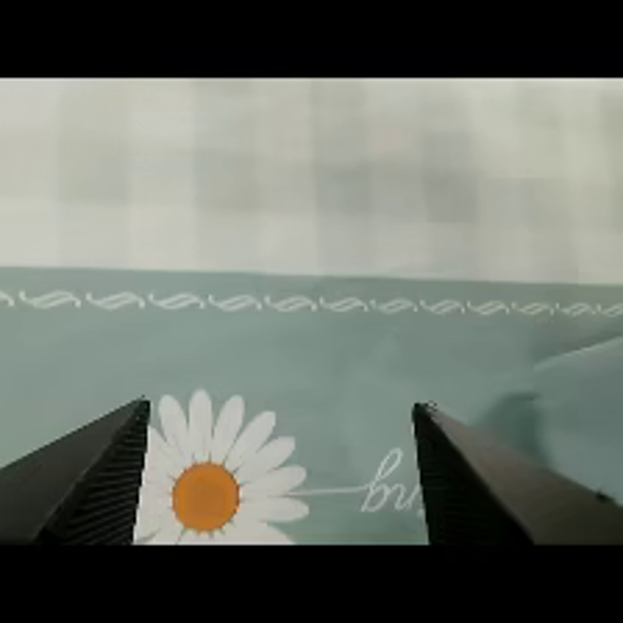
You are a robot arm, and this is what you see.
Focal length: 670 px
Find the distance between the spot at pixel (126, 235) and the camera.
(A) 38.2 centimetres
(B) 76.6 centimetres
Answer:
A
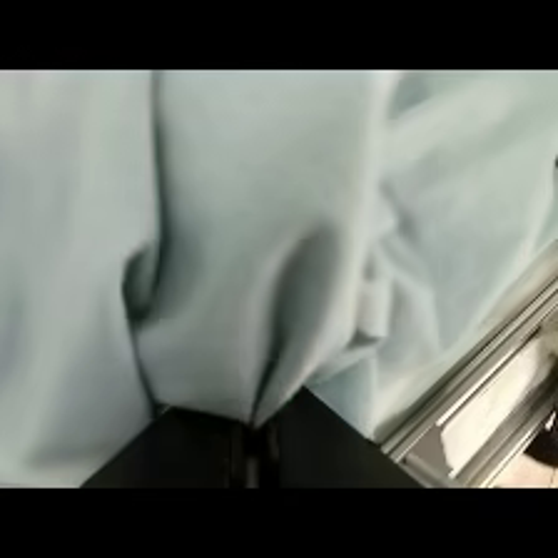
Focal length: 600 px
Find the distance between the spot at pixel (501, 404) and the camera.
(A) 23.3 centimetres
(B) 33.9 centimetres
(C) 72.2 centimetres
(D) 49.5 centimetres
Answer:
D
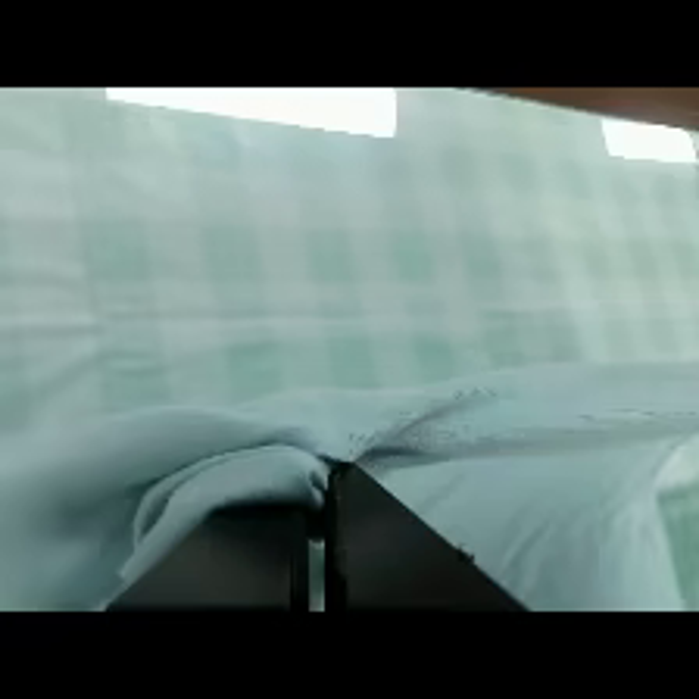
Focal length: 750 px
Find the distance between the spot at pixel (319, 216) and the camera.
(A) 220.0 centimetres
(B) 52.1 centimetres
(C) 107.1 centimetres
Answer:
B
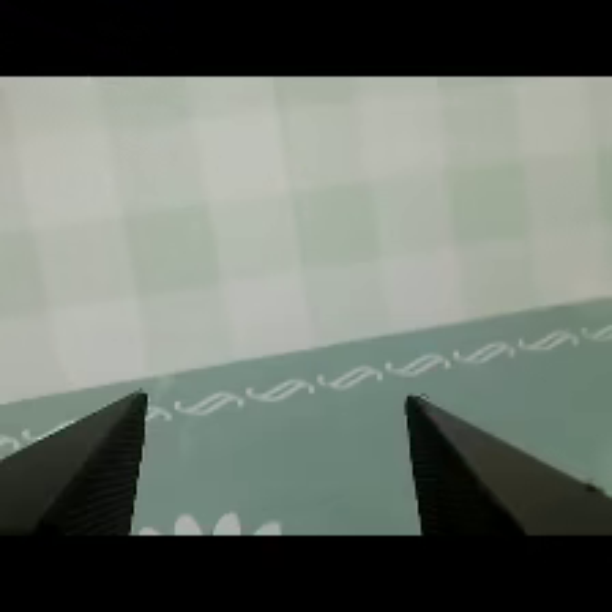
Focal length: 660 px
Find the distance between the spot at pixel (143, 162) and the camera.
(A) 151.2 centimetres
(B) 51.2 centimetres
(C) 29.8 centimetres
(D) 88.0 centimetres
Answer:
C
